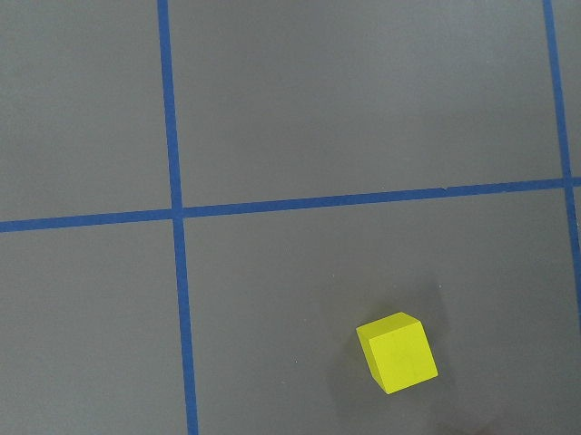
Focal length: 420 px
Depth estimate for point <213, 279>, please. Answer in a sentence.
From where the picture was taken, point <213, 279> is about 15.9 inches away.

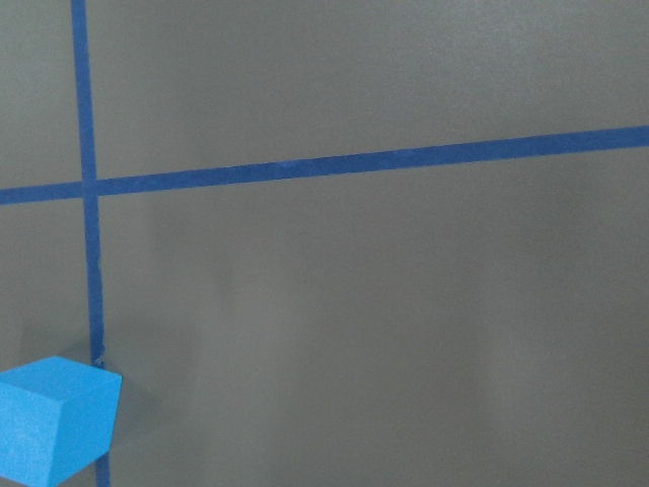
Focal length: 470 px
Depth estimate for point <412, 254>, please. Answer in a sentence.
From where the picture was taken, point <412, 254> is about 9.8 inches away.

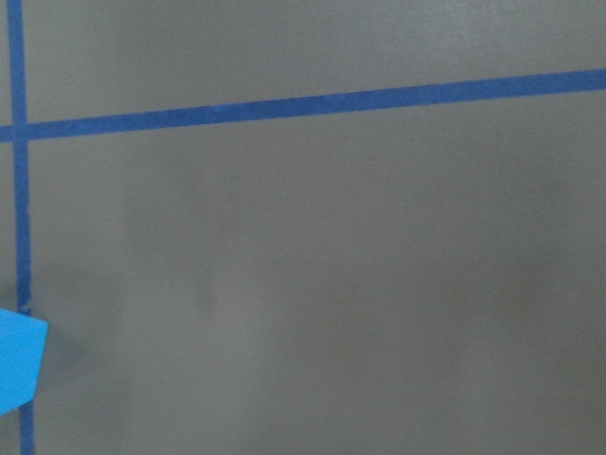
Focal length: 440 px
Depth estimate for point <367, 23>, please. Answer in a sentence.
From where the picture was taken, point <367, 23> is about 9.0 inches away.

